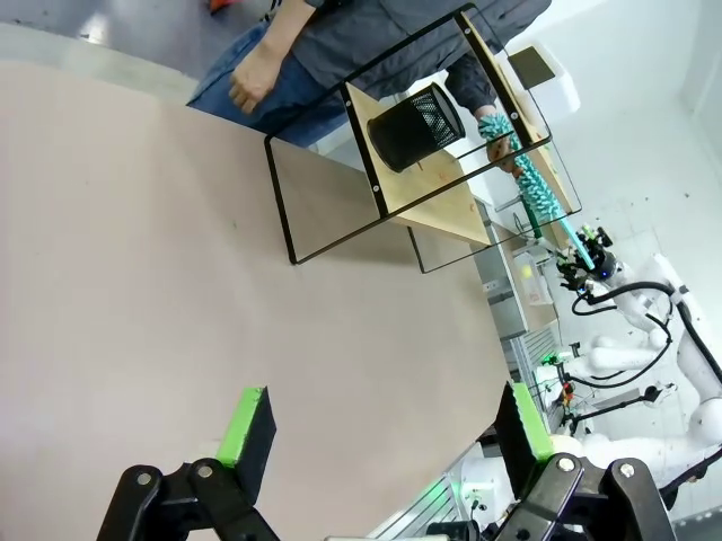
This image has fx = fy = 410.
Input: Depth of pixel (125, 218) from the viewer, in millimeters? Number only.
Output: 378
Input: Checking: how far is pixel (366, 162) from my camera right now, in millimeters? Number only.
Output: 494
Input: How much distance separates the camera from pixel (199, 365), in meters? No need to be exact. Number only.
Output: 0.40
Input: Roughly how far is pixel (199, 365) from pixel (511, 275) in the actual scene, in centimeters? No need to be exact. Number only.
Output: 220
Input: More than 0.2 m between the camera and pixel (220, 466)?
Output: no
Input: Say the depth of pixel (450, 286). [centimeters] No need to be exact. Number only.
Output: 107
